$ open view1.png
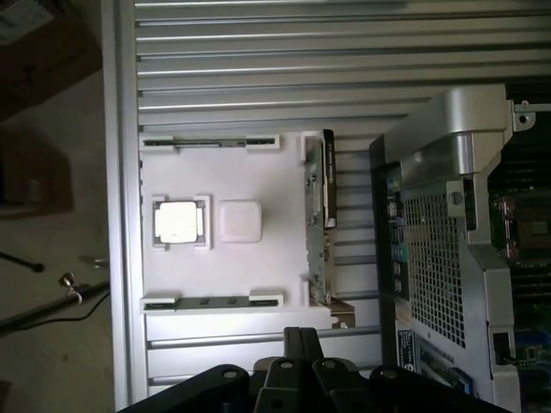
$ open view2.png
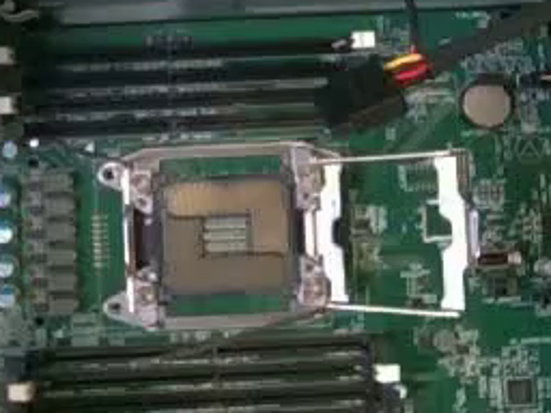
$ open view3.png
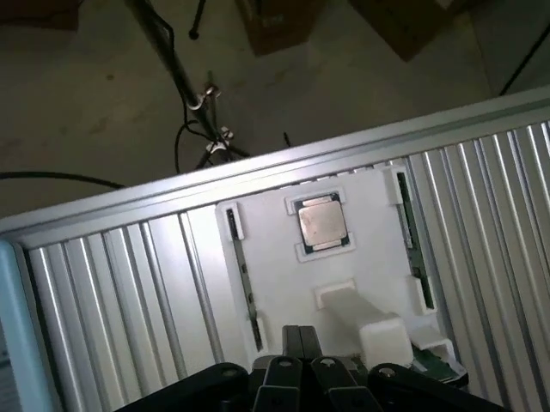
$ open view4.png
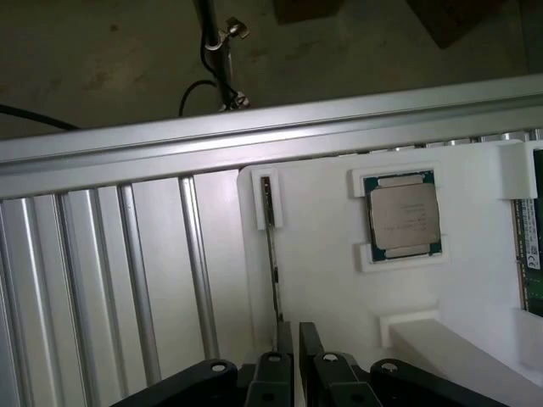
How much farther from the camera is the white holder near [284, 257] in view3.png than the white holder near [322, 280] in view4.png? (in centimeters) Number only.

12.3

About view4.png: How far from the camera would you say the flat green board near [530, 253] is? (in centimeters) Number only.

21.2

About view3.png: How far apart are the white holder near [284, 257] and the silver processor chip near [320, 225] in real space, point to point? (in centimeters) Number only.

4.9

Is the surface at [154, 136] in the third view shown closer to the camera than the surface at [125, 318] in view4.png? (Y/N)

N.

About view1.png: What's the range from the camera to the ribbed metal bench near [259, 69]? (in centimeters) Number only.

38.7

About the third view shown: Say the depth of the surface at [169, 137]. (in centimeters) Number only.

119.0

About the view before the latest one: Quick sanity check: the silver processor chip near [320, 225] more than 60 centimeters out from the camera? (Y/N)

N.

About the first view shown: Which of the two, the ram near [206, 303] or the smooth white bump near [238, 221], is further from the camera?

ram

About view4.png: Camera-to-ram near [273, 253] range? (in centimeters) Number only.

20.2

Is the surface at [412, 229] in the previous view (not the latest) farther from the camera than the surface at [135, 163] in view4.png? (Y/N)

Y.

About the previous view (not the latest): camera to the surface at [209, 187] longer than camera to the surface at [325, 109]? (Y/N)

N.

